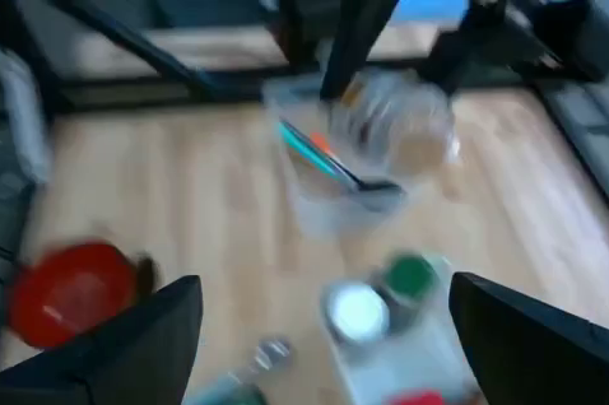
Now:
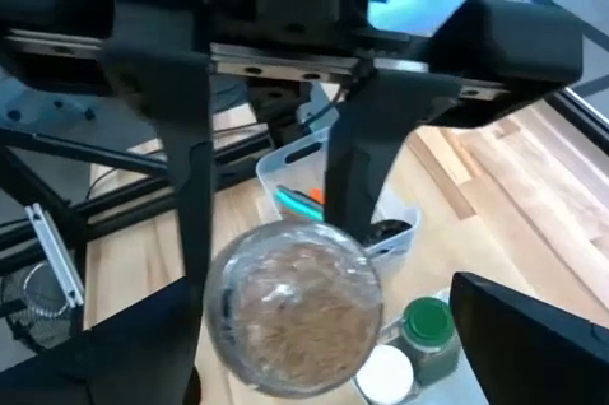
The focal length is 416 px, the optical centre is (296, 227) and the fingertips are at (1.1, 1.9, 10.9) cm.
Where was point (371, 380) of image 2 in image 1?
[345, 312]
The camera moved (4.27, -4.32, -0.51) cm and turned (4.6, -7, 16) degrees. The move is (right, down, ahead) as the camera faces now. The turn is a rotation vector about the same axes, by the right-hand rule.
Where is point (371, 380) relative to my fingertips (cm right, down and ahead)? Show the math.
Same point in image 1: (345, 312)
Lens distortion: small
With the camera's turn undone = (345, 312) rotated by (-4.6, 7, -16) degrees = (426, 325)
Shift in x = 426 - 371 = 55 px
Pixels from centre = 426 - 296 = 130 px
Depth = (focal length * move right - pixels from centre * move ahead) / shift = (416 * 4.27 - 130 * (-0.51)) / 55 = (1776.32 - (-66.3)) / 55 = 1842.62 / 55 = 33.5 cm
Right of the camera = (x - centre x) * depth / focal length = (371 - 296) * 33.5 / 416 = 6.0 cm
Down from the camera = (y - centre y) * depth / focal length = (380 - 227) * 33.5 / 416 = 12.3 cm
Offset = (right, down, depth) - fingertips = (6.0, 12.3, 33.5) - (1.1, 1.9, 10.9) = (4.9, 10.4, 22.6) cm
Between the fingers? no
